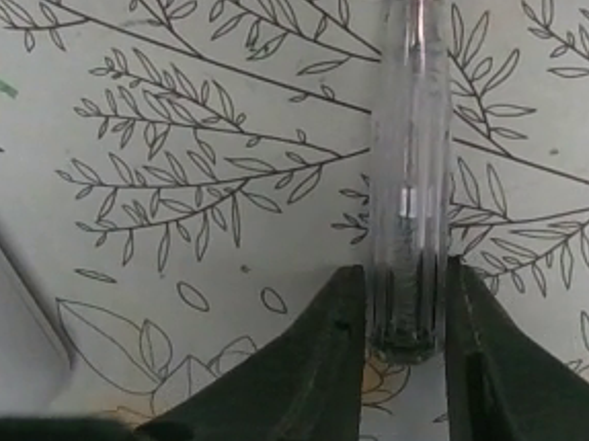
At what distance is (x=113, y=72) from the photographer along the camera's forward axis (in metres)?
0.15

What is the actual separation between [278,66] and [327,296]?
42 millimetres

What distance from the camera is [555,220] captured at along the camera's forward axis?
14.3 cm

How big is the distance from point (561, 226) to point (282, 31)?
0.06 m

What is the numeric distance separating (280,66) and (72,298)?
62mm

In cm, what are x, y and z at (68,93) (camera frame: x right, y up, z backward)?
(-4.0, 2.3, -14.9)

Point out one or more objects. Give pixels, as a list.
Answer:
- clear-handled screwdriver (409,152)

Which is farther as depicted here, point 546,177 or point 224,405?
point 546,177

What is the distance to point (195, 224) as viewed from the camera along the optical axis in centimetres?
15.4

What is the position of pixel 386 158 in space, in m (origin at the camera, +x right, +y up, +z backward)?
(0.016, 0.011, -0.142)

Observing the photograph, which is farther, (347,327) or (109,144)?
(109,144)

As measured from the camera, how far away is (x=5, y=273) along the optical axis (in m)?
0.16

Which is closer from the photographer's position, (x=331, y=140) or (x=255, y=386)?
(x=255, y=386)

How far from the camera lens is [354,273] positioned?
5.66 inches

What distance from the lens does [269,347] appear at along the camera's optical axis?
0.10 meters

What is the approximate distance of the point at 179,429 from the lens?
0.260 ft

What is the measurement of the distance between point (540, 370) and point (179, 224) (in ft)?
0.27

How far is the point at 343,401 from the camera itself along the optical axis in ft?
0.37
